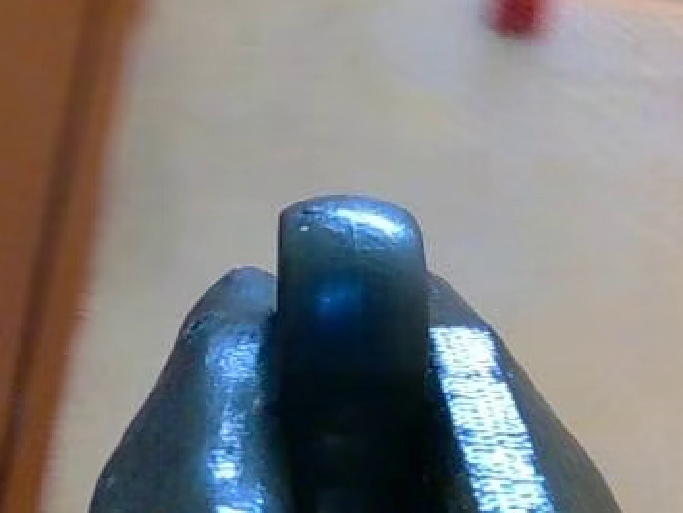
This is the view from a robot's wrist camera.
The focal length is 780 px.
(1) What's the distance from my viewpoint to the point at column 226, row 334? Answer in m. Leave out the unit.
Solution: 0.074
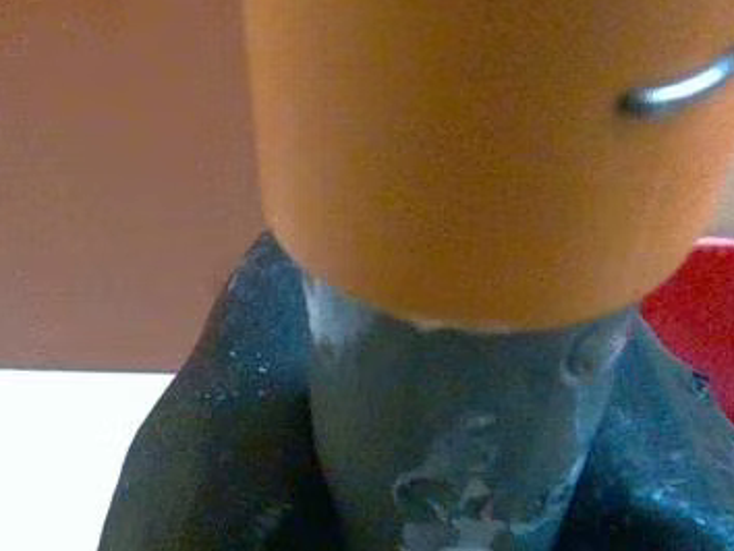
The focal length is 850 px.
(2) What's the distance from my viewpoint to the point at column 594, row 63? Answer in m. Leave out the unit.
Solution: 0.047
